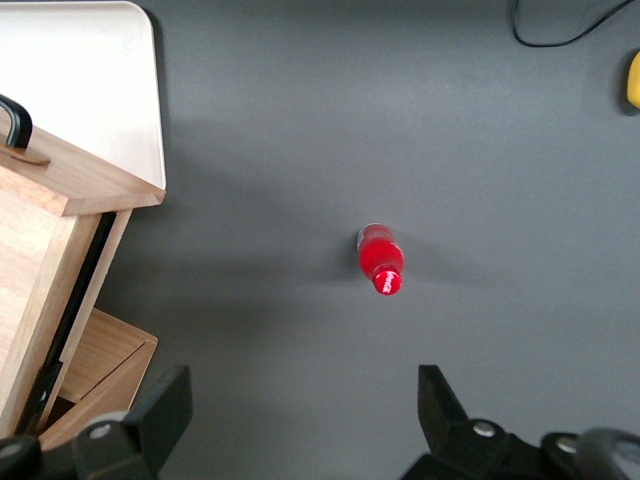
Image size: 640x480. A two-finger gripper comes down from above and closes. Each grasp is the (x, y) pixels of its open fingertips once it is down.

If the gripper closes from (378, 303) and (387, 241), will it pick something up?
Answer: Yes

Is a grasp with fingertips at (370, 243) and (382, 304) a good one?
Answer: Yes

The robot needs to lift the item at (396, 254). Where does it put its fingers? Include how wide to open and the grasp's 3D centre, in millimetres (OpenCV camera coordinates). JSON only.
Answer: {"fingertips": [[353, 289], [410, 248]], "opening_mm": 75, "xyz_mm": [60, 31, 408]}

